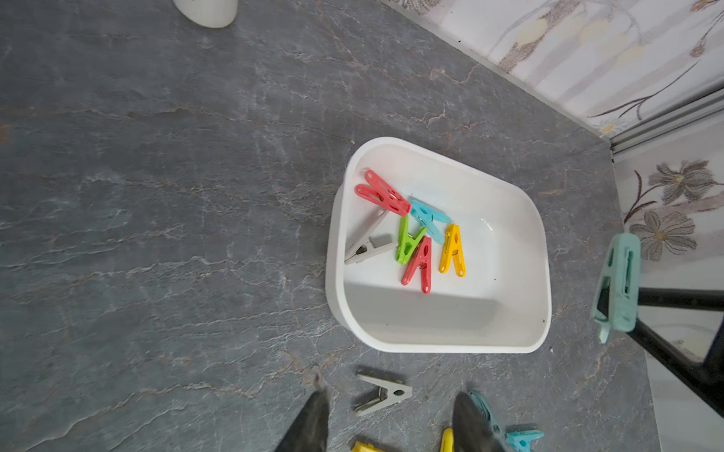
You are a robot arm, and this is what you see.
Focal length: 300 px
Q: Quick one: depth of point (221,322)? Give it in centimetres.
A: 22.6cm
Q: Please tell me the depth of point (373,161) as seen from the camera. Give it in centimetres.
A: 27.0cm
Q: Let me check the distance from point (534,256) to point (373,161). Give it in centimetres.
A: 20.1cm
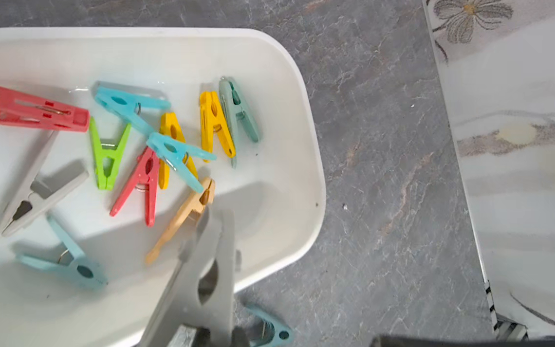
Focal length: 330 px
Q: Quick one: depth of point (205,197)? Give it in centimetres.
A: 25.8cm
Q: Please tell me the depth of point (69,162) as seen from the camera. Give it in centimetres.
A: 19.9cm
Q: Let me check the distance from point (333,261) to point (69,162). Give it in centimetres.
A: 27.6cm
